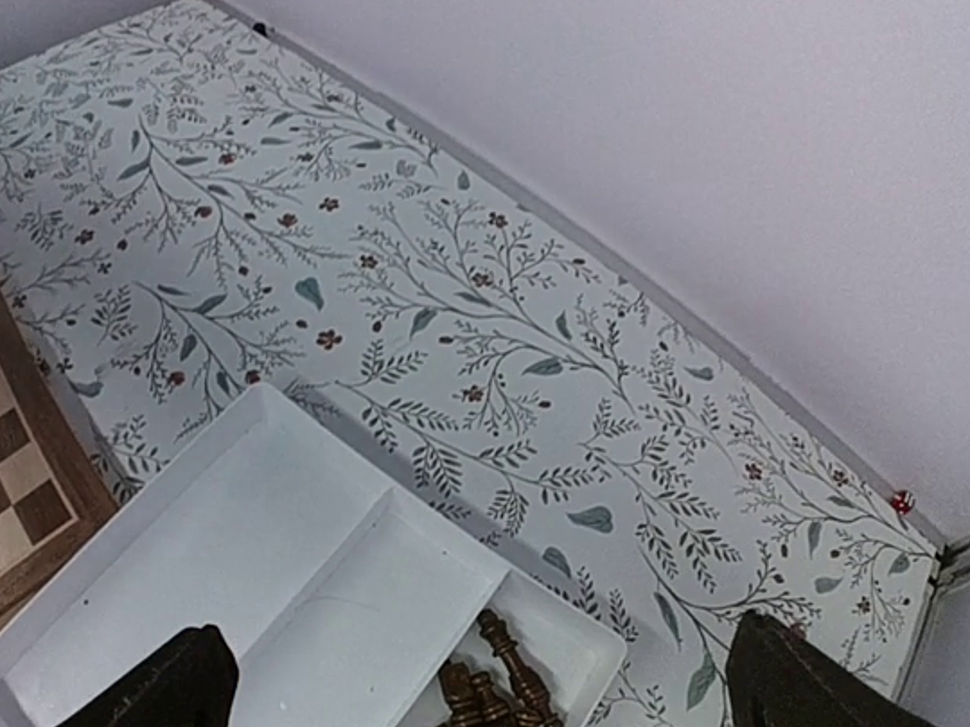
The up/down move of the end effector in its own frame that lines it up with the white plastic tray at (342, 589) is 6.7 inches down.
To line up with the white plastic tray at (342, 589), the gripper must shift left.
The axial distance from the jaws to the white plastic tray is 6.8 inches.
